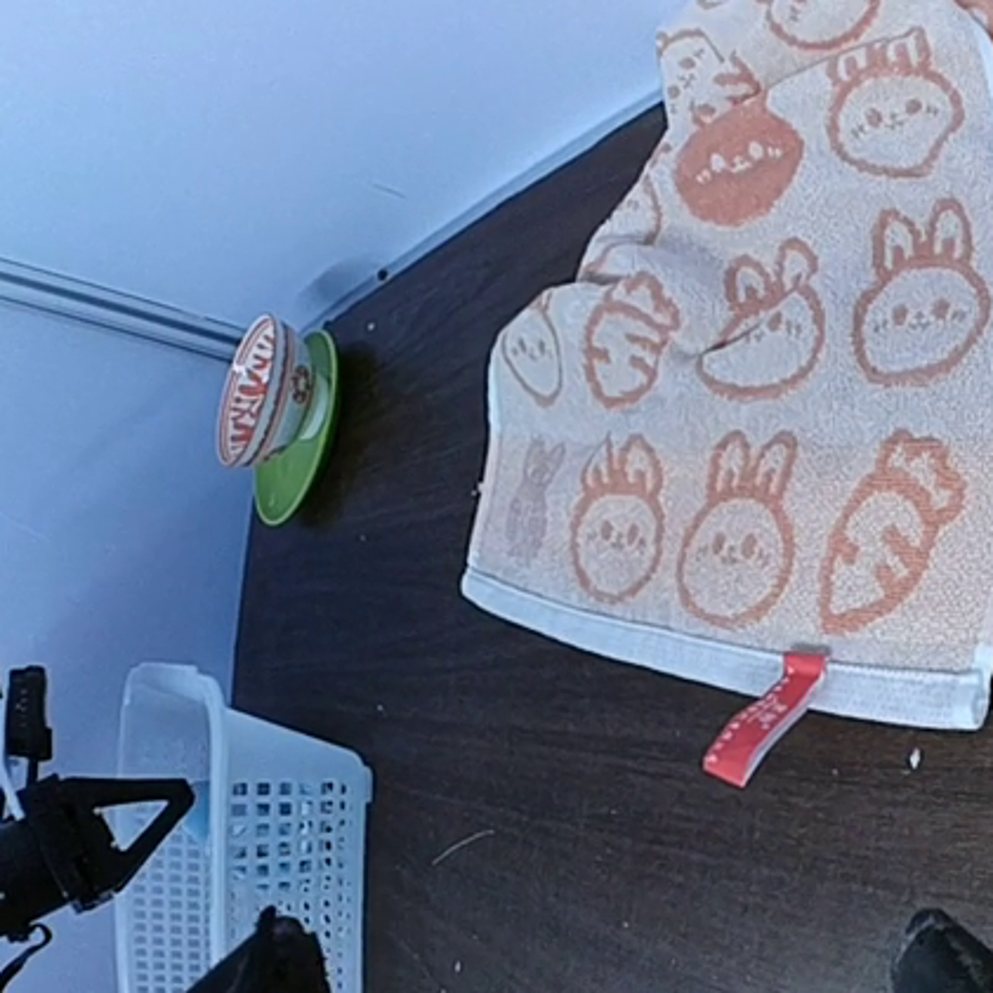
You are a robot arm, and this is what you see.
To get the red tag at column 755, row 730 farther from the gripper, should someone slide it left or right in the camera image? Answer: right
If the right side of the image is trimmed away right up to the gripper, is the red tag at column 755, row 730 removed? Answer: yes
